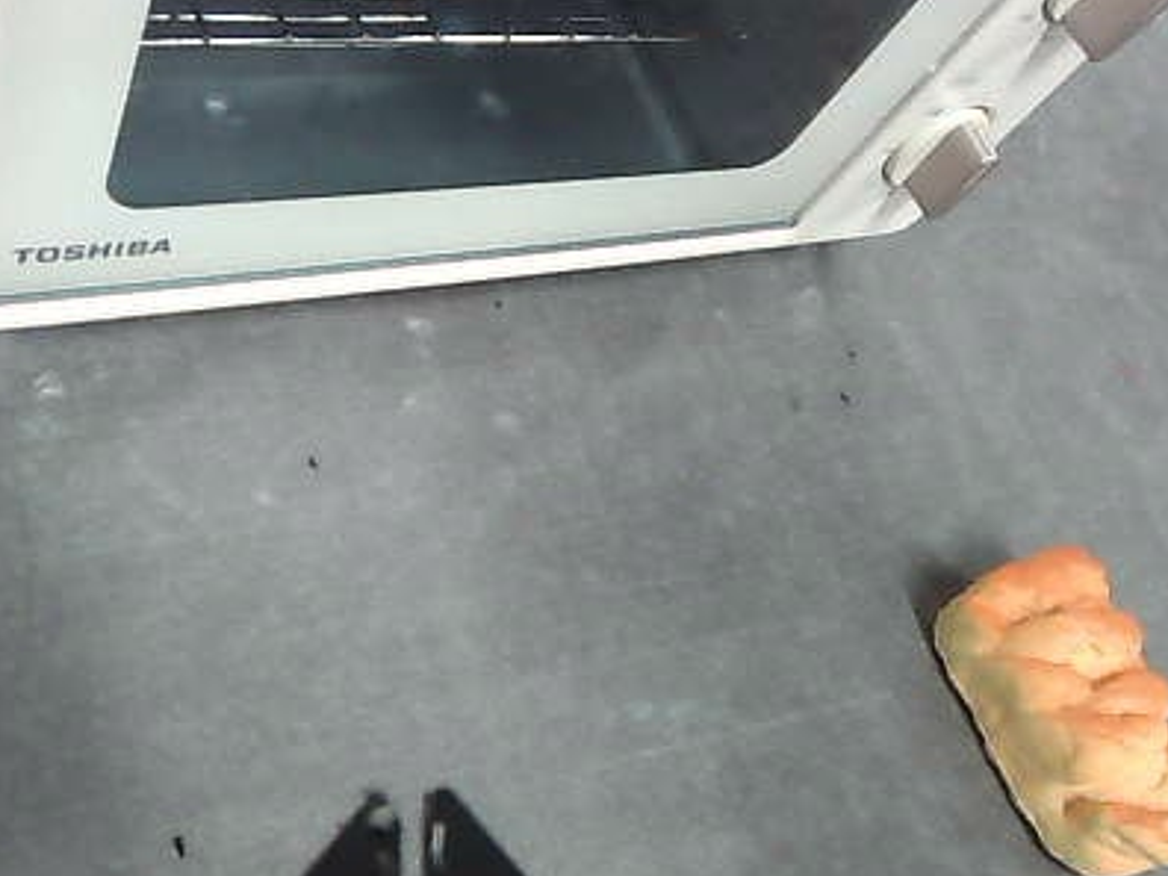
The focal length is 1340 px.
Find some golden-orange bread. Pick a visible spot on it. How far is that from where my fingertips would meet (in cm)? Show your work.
Where the fingertips would meet: pixel (413, 782), depth: about 13.3 cm
Golden-orange bread: pixel (1116, 788), depth: about 40.3 cm
Forward = object depth - fingertip depth = 40.3 - 13.3 = 27.0 cm
Right of the fingertips: about 21.0 cm
Down from the fingertips: about 5.6 cm
Total distance = sqrt(forward^2 + right^2 + down^2) = sqrt(27.0^2 + 21.0^2 + 5.6^2) = 34.7 cm
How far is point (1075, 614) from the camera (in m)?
0.425
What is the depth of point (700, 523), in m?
0.447
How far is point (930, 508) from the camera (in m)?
0.490
